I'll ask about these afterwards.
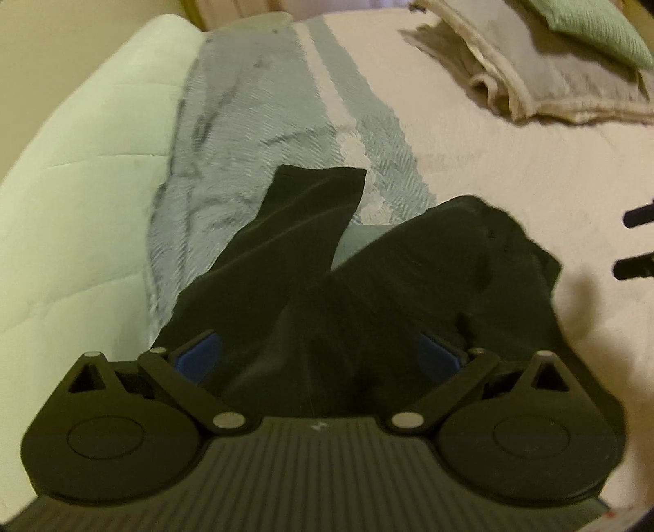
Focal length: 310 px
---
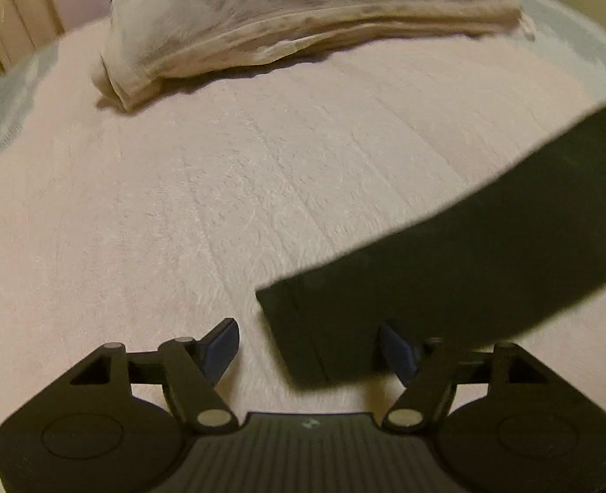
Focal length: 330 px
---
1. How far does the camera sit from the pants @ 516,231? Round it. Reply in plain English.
It's 19 centimetres away.
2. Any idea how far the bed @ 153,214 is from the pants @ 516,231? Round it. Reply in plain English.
Estimated: 26 centimetres.
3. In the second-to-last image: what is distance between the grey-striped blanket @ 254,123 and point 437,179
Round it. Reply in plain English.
Around 33 centimetres, point to point.
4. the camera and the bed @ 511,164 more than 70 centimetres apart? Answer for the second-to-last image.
Nope
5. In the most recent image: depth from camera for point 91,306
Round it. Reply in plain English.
It's 19 centimetres away.
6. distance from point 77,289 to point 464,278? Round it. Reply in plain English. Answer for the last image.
26 centimetres or so.
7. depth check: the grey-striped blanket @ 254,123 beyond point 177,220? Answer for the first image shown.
Yep
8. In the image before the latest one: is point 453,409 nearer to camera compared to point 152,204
Yep
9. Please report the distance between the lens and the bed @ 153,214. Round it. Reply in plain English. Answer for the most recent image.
It's 22 centimetres away.
